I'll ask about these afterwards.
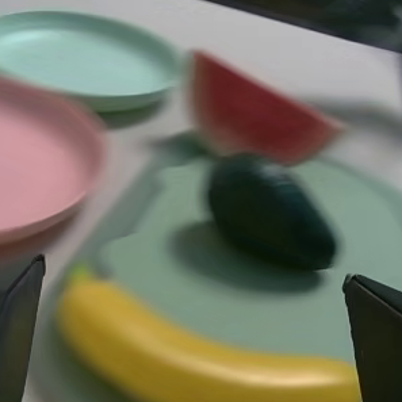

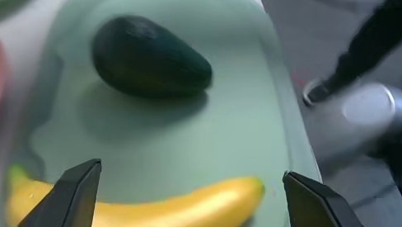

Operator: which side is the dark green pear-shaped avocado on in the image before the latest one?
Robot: Right
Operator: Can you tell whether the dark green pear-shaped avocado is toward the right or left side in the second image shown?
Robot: Left
